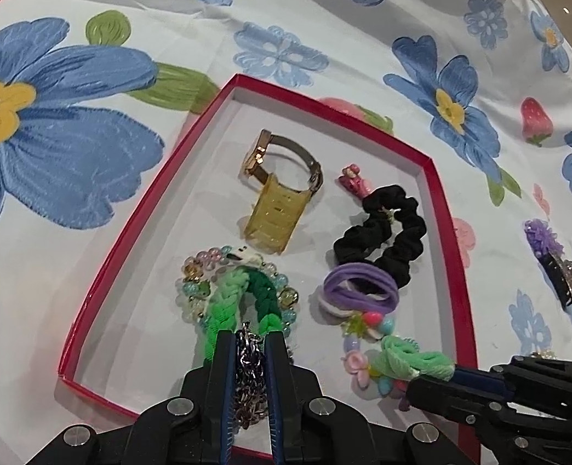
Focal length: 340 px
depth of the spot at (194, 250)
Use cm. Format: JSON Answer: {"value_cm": 18.1}
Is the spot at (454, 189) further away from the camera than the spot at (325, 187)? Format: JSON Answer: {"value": true}
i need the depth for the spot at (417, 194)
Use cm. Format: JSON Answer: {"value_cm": 31.3}
